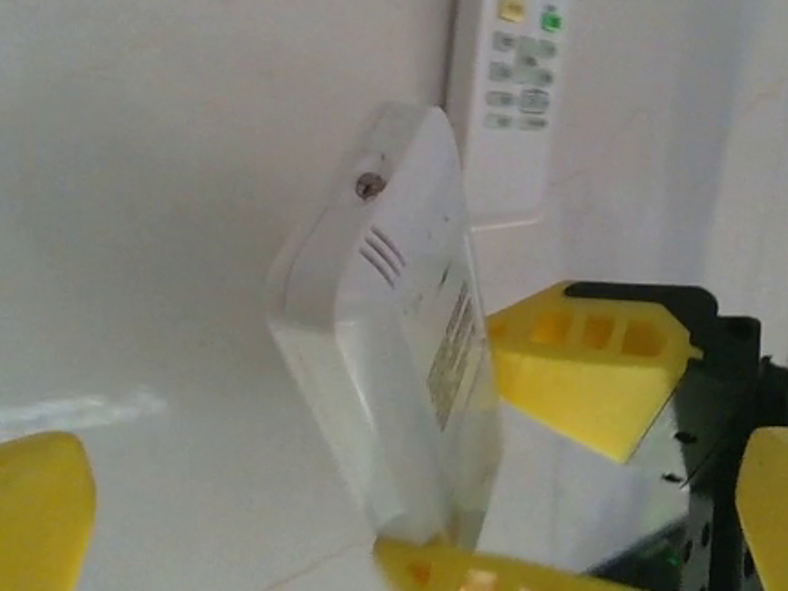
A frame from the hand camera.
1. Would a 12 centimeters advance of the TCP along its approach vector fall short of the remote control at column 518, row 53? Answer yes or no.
yes
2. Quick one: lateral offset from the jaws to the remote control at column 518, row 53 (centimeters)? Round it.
Probably 4 centimeters right.
